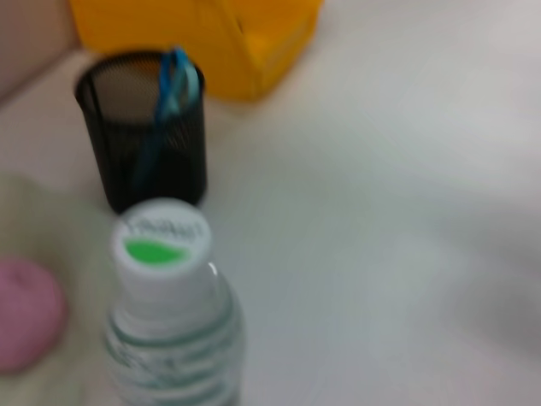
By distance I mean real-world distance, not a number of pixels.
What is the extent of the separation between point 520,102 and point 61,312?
0.46 meters

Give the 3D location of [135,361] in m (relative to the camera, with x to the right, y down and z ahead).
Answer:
(-0.052, 0.061, 0.200)

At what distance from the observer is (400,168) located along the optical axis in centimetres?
44.9

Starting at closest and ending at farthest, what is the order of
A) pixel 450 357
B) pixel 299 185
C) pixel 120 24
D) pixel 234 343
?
pixel 234 343 < pixel 450 357 < pixel 299 185 < pixel 120 24

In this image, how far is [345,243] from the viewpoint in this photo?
391mm

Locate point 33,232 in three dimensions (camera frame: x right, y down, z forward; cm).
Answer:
(-15.5, 2.0, 34.3)

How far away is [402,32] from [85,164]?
379 mm

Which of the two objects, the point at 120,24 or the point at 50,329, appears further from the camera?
the point at 120,24

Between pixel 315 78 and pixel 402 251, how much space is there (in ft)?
0.72

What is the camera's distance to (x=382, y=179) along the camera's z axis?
1.439ft

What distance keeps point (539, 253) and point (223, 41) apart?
0.30 meters

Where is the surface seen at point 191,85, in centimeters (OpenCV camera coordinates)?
(-5.1, -7.7, 33.8)

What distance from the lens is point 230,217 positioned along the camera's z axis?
0.40 m

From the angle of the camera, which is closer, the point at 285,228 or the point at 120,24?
the point at 285,228

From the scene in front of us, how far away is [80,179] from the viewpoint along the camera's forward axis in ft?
1.38

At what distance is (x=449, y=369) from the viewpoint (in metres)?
0.33

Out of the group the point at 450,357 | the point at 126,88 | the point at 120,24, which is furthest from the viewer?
the point at 120,24

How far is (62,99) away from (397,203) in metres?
0.32

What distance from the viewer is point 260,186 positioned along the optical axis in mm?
426

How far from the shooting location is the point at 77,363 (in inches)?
12.14

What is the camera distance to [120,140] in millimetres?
333

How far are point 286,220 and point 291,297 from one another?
69 millimetres

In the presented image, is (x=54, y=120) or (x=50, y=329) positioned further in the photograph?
(x=54, y=120)
